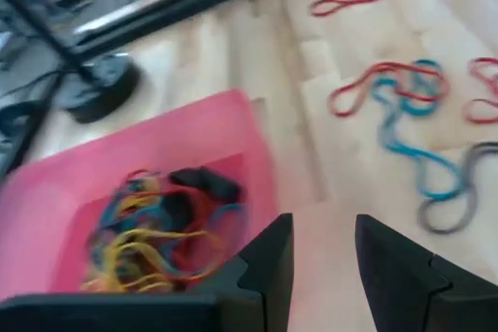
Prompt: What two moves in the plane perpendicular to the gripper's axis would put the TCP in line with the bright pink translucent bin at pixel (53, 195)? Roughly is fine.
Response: Left 10 inches, down 3 inches.

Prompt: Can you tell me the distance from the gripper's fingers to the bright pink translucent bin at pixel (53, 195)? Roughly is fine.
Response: About 13 inches.

